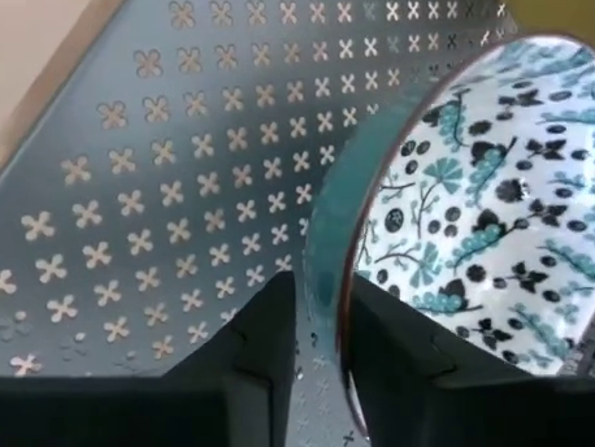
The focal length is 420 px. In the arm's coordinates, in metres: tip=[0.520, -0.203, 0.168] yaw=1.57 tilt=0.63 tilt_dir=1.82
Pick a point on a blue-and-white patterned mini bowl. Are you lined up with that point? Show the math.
Blue-and-white patterned mini bowl: pixel (473, 202)
Spot straight below the gripper: (255, 259)
Gap right in the image ≈ 0.082 m
Gap up in the image ≈ 0.014 m
Image right, in the arm's axes = (cos(yaw), sin(yaw)) = (cos(1.57), sin(1.57)) = (0.001, 1.000)
Image up, in the arm's axes = (-sin(yaw), cos(yaw)) = (-1.000, 0.001)
Move = gap right * image right + gap up * image up = 0.082 * (0.001, 1.000) + 0.014 * (-1.000, 0.001) = (-0.014, 0.082) m
New position = tip + move = (0.520, -0.203) + (-0.014, 0.082) = (0.506, -0.121) m
Length of the move = sqrt((-0.014)^2 + 0.082^2) = 0.083 m
Lined up (within 0.02 m)? 0.083 >= 0.02, so no
